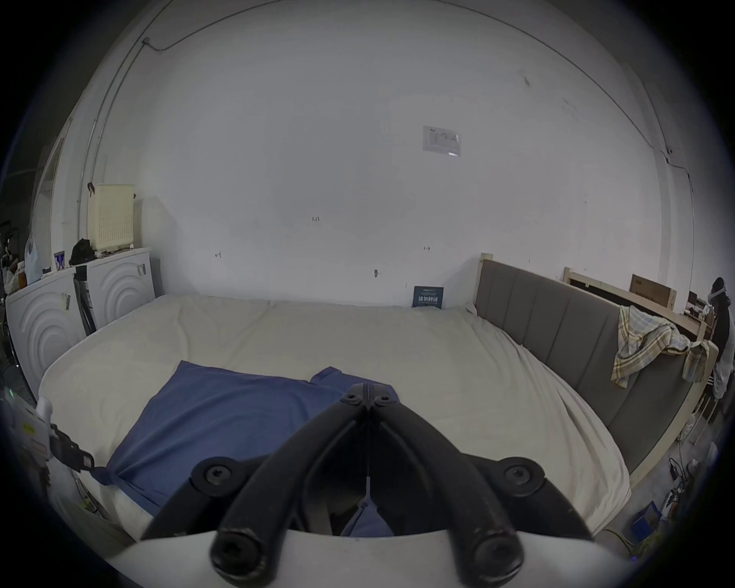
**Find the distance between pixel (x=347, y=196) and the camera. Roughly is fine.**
~107 centimeters

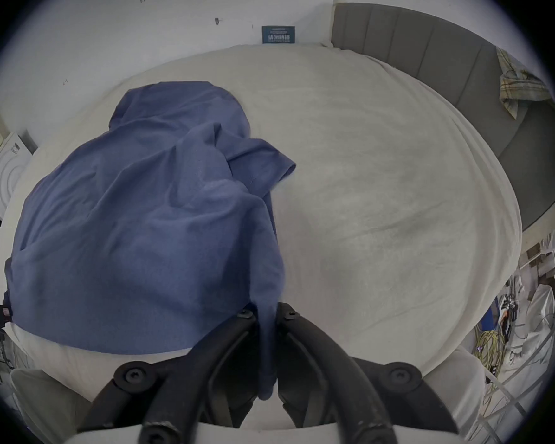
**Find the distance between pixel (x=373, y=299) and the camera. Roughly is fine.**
~12 centimeters

